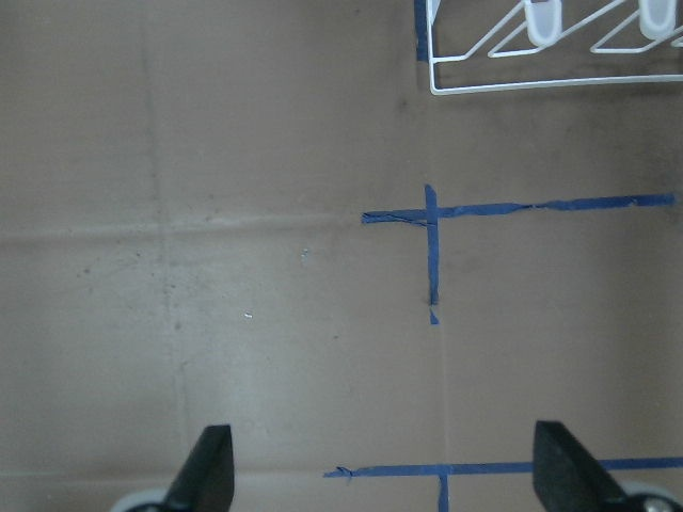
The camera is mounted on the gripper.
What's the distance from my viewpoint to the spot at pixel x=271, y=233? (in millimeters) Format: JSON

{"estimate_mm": 460}

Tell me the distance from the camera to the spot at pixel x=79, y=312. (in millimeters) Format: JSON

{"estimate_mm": 478}

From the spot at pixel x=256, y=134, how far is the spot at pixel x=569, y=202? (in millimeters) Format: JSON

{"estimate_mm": 288}

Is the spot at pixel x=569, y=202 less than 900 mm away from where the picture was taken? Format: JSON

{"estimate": true}

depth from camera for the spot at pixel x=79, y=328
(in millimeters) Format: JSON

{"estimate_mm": 479}

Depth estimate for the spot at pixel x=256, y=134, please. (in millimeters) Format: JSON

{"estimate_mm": 454}

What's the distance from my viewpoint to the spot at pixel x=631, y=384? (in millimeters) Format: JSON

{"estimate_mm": 451}

